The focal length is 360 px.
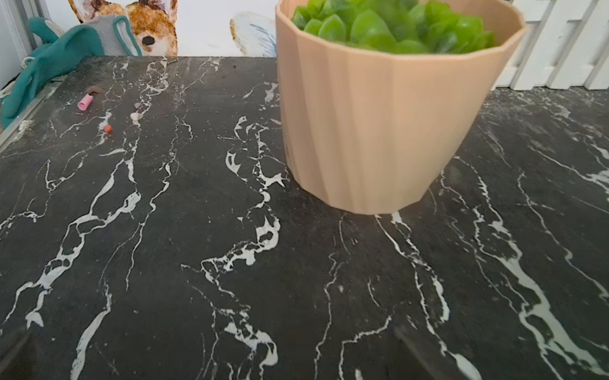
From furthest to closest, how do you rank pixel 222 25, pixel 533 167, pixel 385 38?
1. pixel 222 25
2. pixel 533 167
3. pixel 385 38

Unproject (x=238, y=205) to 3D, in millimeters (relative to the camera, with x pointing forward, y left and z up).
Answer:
(271, 51, -11)

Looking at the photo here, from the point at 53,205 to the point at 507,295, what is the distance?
1.002 ft

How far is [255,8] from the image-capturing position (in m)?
0.433

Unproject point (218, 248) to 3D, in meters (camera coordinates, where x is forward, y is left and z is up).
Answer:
(0.243, 0.059, -0.036)

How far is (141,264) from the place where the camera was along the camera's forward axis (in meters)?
0.226

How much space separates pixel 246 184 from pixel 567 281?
202mm

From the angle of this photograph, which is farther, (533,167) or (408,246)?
(533,167)

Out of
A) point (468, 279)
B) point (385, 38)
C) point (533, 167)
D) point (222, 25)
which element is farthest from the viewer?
point (222, 25)

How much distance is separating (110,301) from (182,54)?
349mm

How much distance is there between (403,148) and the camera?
224mm

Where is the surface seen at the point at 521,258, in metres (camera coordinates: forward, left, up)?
(0.271, -0.128, -0.037)

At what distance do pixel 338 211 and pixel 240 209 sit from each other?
0.232 feet

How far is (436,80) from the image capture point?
19.1 centimetres

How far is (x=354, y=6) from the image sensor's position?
0.215 m

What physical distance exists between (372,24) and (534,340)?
17.6 cm

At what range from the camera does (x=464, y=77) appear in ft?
0.638

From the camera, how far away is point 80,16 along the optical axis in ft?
1.337

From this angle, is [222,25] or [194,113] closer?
[194,113]

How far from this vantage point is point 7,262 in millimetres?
210

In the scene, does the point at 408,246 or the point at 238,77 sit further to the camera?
the point at 238,77

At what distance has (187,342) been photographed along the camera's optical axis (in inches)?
7.82

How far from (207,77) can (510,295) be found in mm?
323
